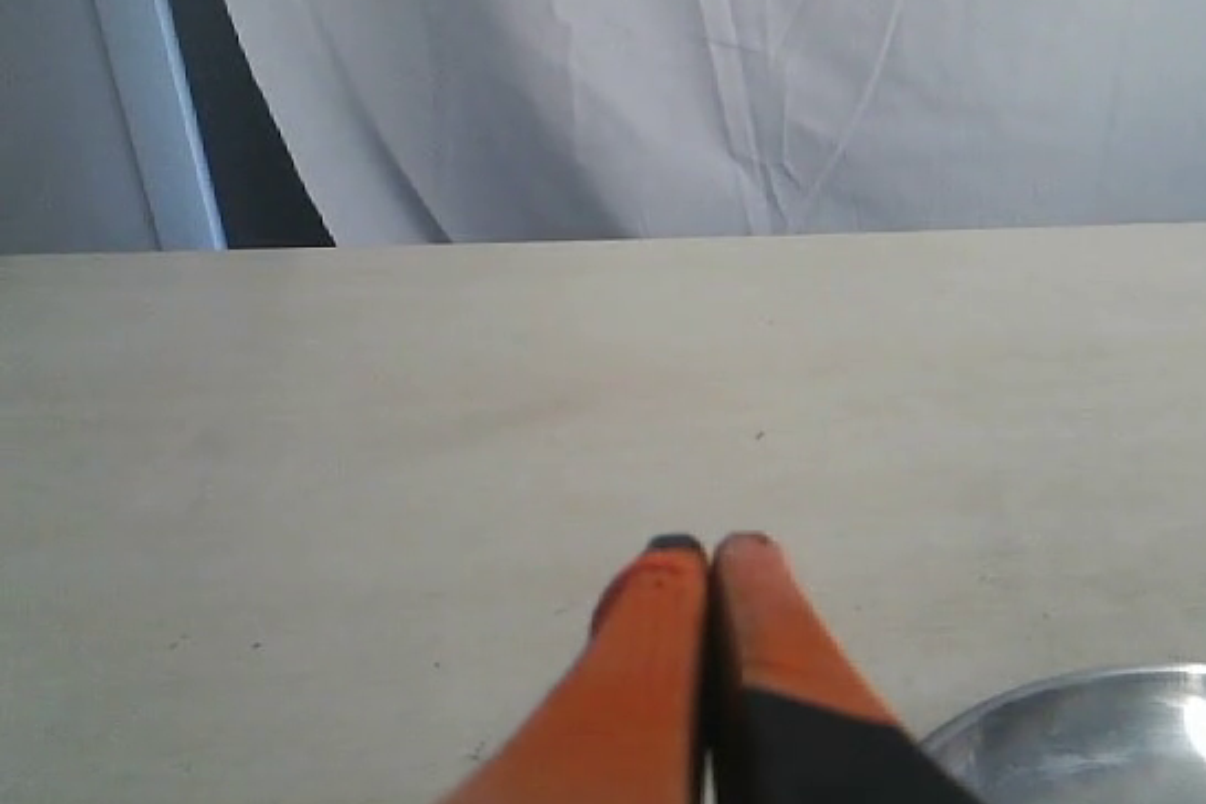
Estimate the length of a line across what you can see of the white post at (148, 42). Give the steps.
Physical size ≈ 6.2 cm
Endpoints: (107, 53), (176, 36)
Apparent size = √((176 - 107)² + (53 - 36)²) = 71 px
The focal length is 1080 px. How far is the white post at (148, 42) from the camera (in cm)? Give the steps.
Distance from the camera = focal length · physical size / apparent size = 1080 · 6.2 / 71 = 94.3 cm
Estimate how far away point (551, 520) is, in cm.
43.7
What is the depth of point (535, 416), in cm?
50.8
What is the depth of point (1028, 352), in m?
0.569
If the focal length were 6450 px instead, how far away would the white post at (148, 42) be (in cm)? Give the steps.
Distance from the camera = focal length · physical size / apparent size = 6450 · 6.2 / 71 = 563.2 cm
